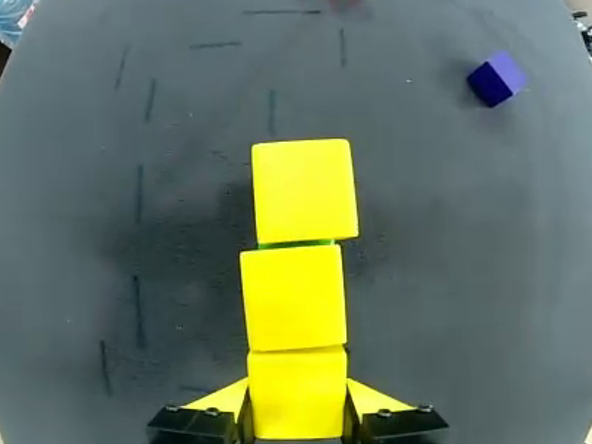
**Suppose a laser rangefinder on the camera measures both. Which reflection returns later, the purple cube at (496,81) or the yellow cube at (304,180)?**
the purple cube

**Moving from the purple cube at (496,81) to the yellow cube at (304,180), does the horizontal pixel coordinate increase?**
no

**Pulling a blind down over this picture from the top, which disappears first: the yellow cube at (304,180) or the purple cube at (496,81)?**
the purple cube

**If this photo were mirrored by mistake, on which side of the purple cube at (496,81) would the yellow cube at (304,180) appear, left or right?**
right

